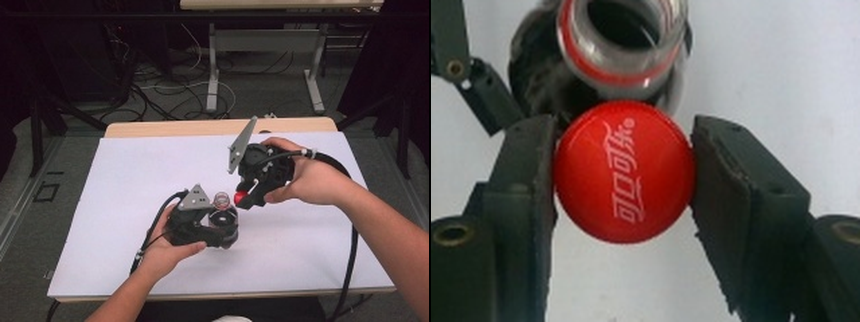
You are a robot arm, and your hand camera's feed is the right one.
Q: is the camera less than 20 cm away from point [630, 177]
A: Yes
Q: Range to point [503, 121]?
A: The range from the camera to point [503, 121] is 15.9 cm.
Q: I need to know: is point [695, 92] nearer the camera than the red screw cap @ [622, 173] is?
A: No
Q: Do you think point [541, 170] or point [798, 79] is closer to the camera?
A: Depth-wise, of point [541, 170] and point [798, 79], the nearer is point [541, 170].
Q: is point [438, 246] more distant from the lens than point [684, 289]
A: No
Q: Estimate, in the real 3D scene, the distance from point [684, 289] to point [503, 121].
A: The 3D distance between point [684, 289] and point [503, 121] comes to 20.6 cm.
